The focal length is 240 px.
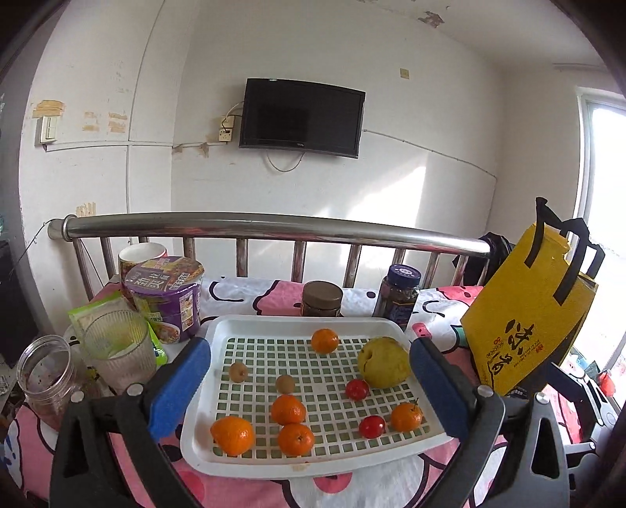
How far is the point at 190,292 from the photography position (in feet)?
1.030

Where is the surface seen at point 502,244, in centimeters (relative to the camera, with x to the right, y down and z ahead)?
(68.1, -8.9, 64.3)

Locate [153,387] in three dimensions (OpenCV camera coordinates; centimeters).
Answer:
(-5.6, 4.2, 6.5)

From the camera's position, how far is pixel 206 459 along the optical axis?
167 millimetres

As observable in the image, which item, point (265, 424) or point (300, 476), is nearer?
point (300, 476)

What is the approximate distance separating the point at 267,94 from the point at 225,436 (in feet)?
5.097

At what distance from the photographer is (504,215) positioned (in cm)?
156.7

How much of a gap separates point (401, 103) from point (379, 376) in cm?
174.6

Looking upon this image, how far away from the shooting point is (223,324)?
35.3 centimetres

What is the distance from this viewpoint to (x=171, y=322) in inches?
12.05

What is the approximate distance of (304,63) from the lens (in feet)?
3.708

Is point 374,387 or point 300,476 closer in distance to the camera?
point 300,476

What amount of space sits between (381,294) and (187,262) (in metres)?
0.348

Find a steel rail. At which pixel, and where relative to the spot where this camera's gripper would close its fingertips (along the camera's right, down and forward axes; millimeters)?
(274,229), offset (-81, -127, 410)

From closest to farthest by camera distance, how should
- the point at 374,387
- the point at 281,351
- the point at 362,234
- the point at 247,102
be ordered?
the point at 374,387 < the point at 281,351 < the point at 362,234 < the point at 247,102

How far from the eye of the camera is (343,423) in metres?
0.241

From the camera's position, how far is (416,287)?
40.0 cm

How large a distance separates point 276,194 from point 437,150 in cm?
124.4
